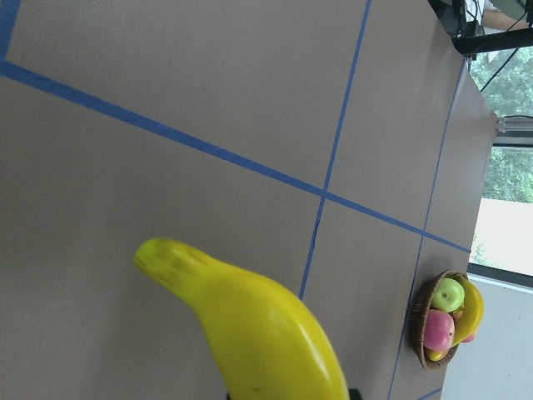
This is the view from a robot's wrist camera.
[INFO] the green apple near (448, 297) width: 6.2 centimeters.
